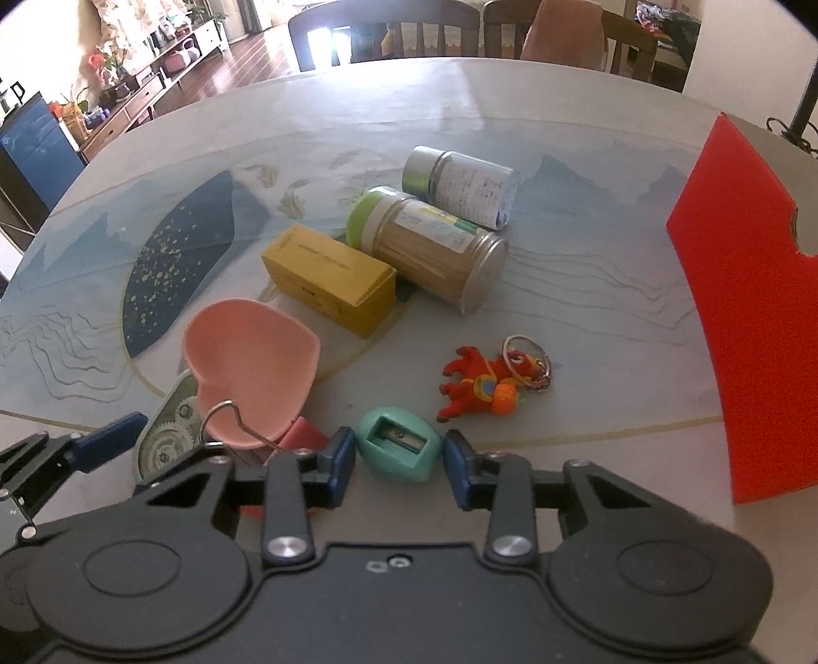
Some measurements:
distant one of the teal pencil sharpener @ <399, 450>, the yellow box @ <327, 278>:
yellow box
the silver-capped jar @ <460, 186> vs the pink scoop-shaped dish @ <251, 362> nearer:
pink scoop-shaped dish
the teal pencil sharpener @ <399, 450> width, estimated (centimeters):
3.2
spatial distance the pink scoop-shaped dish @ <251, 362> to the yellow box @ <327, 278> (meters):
0.056
